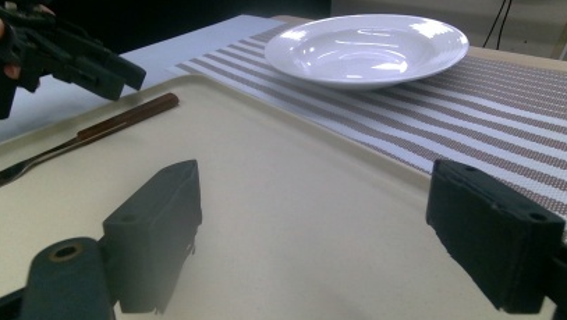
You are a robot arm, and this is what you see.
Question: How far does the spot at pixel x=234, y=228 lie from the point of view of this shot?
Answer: 185 millimeters

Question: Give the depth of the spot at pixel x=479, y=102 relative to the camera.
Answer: 271 millimeters

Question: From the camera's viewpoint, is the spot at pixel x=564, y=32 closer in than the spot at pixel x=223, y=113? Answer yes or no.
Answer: No

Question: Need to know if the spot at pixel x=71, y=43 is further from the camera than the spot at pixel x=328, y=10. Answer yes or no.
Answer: No

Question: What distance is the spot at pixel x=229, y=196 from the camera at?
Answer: 207 millimeters

